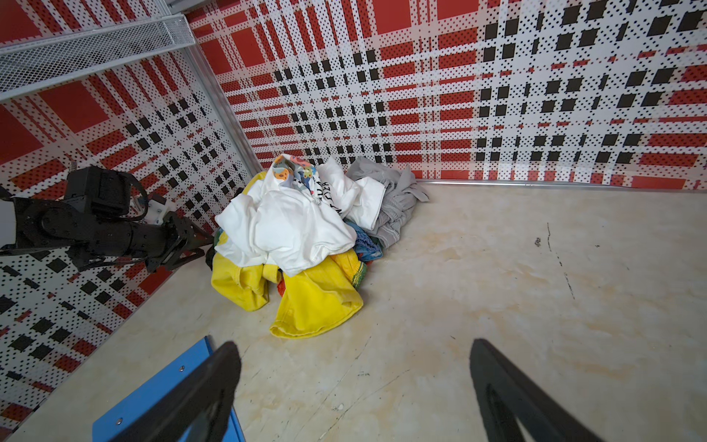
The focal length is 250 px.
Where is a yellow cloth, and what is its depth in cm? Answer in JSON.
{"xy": [320, 301], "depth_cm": 40.0}
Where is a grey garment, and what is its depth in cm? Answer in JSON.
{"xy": [403, 190], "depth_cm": 50.3}
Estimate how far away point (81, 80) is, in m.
0.478
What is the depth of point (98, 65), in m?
0.424
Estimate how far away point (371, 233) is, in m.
0.469
